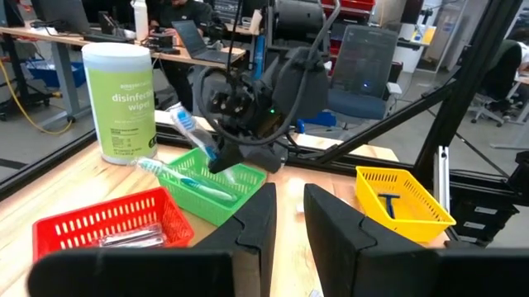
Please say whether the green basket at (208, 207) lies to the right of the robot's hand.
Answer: no
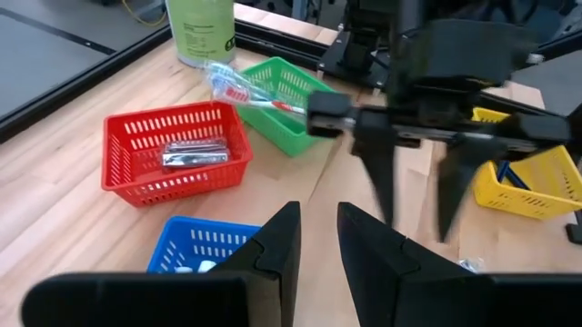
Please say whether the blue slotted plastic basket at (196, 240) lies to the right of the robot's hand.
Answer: no
